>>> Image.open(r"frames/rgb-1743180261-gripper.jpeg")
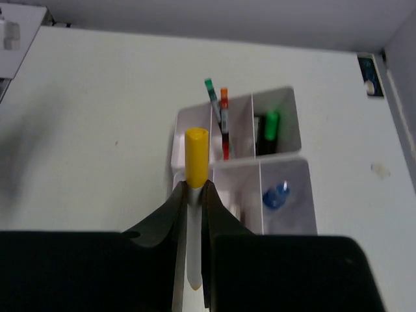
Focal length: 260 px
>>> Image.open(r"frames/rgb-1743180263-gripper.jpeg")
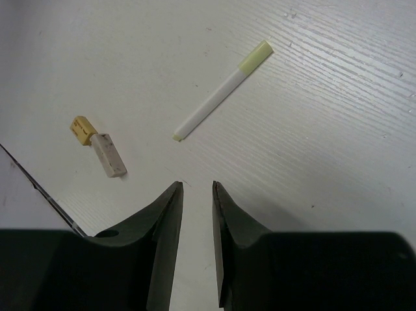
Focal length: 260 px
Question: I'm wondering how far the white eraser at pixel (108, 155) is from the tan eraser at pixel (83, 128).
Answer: ~5.4 centimeters

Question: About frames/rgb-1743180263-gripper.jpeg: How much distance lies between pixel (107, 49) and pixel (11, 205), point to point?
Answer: ~32.2 centimeters

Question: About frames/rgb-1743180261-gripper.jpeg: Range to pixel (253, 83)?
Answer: ~48.3 centimeters

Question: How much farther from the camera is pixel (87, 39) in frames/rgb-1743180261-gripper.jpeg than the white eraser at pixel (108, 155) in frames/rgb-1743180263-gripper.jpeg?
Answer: 21.1 centimeters

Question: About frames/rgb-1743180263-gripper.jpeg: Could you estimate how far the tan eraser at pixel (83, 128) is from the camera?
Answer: ~31.0 centimeters

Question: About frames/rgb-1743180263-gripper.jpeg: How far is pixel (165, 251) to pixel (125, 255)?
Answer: ~4.7 centimeters

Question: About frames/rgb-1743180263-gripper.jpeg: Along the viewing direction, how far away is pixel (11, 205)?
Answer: ~42.4 centimeters

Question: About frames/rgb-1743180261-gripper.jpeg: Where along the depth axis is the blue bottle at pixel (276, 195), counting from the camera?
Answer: ~27.0 centimeters

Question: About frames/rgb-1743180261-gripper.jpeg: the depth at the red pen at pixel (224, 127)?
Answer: ~34.9 centimeters

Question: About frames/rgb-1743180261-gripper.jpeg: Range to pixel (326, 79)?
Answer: ~49.9 centimeters

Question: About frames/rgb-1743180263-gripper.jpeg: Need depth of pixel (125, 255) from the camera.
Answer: ~5.2 centimeters

